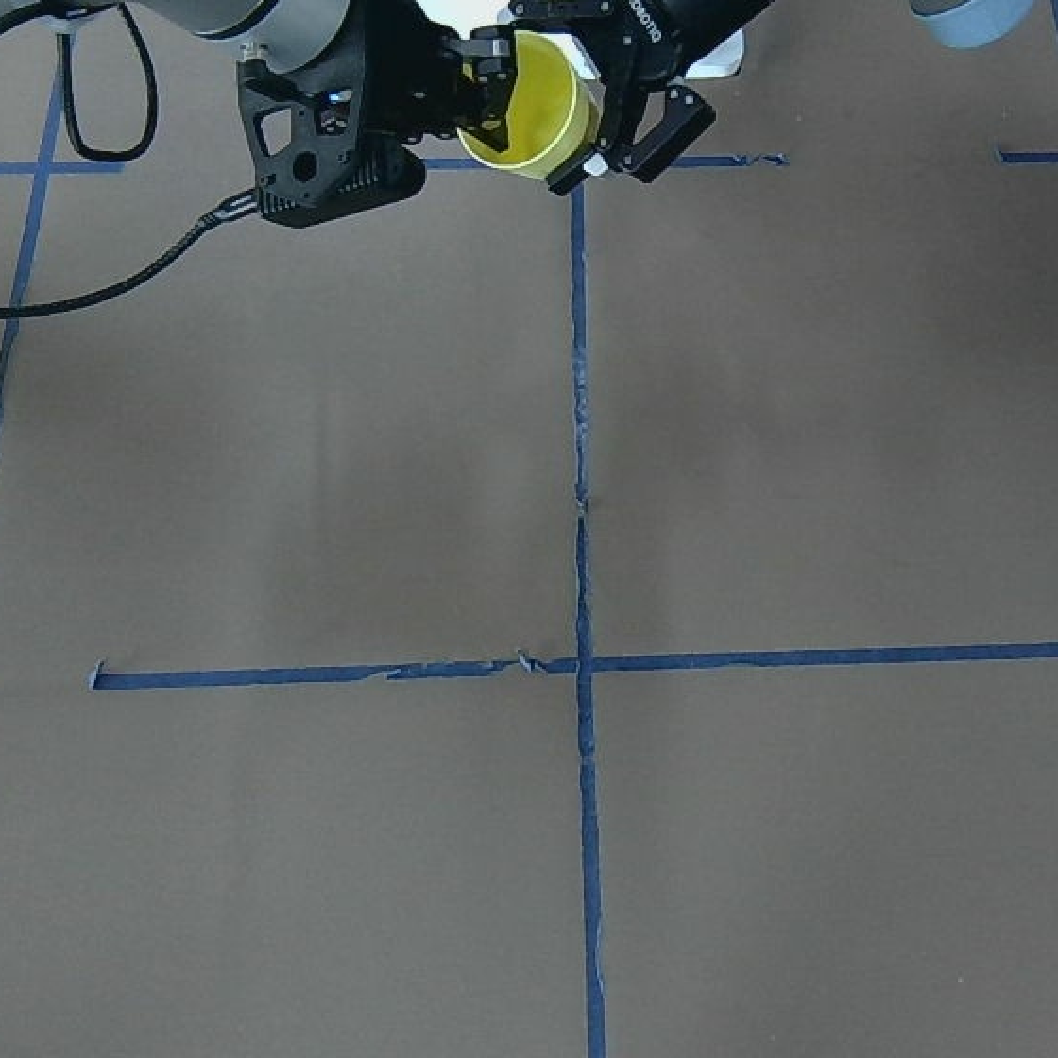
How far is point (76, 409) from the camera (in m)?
0.891
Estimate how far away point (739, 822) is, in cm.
79.5
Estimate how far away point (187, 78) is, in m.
1.013
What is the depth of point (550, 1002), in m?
0.754
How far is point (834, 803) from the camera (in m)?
0.808
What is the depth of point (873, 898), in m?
0.783
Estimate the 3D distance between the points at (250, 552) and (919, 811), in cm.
46.1
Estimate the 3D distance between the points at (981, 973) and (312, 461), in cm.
53.8
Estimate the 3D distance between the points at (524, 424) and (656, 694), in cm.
21.3
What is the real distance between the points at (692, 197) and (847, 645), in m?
0.368
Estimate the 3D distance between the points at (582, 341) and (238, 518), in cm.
26.5
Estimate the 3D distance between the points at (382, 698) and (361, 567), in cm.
9.0
